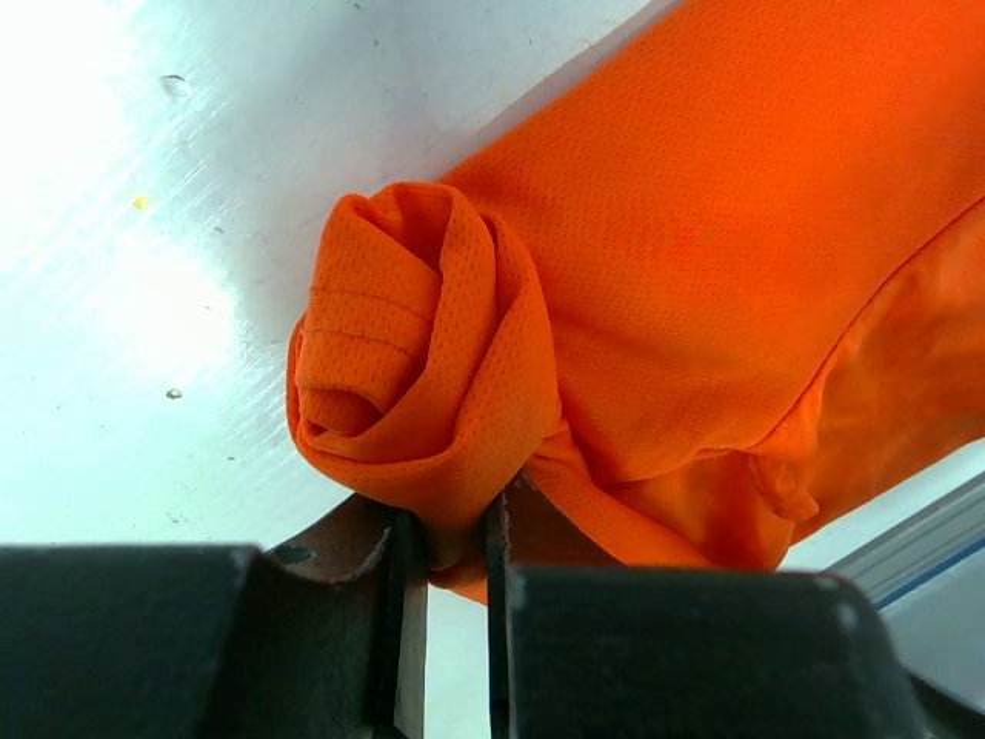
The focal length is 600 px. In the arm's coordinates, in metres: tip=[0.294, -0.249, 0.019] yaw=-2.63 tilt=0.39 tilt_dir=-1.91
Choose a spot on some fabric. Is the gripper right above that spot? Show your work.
Fabric: at (693, 299)
Where the gripper would land: (459, 426)
Offset right in the picture ≈ 0.053 m
Offset up in the picture ≈ 0.036 m
Picture right, in the arm's axes = (cos(yaw), sin(yaw)) = (cos(-2.63), sin(-2.63)) = (-0.872, -0.490)
Picture up, in the arm's axes = (-sin(yaw), cos(yaw)) = (0.490, -0.872)
Move = offset right × picture right + offset up × picture up = 0.053 × (-0.872, -0.490) + 0.036 × (0.490, -0.872) = (-0.029, -0.057) m
Target = tip + move = (0.294, -0.249) + (-0.029, -0.057) = (0.265, -0.306) m
Distance to move = √((-0.029)² + (-0.057)²) = 0.064 m
Lined up (within 0.02 m)? 0.064 ≥ 0.02, so no
